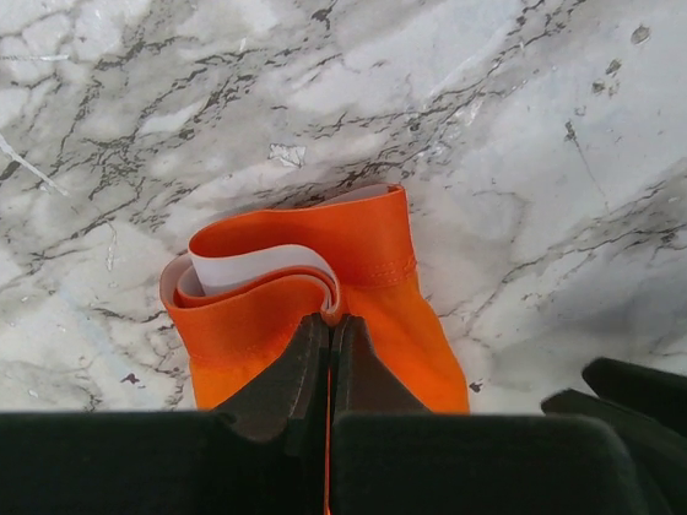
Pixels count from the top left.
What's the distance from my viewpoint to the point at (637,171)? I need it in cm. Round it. That's 18 centimetres.
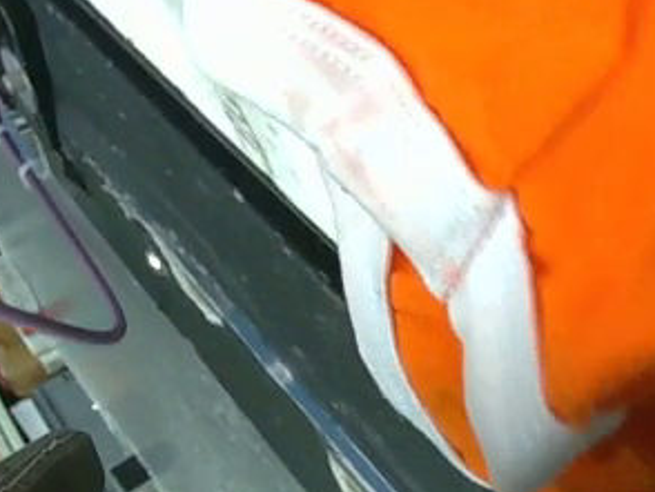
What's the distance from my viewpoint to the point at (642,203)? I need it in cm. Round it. That's 7 centimetres.
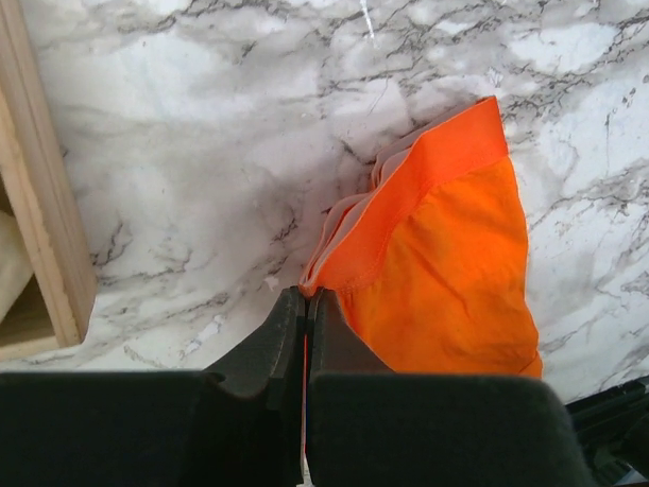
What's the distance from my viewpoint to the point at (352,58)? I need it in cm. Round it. That's 19 centimetres.
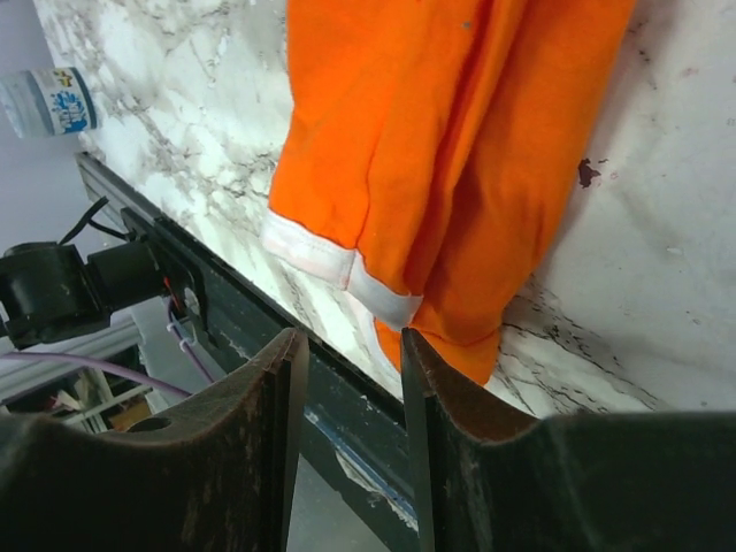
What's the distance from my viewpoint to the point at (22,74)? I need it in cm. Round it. That's 45 centimetres.
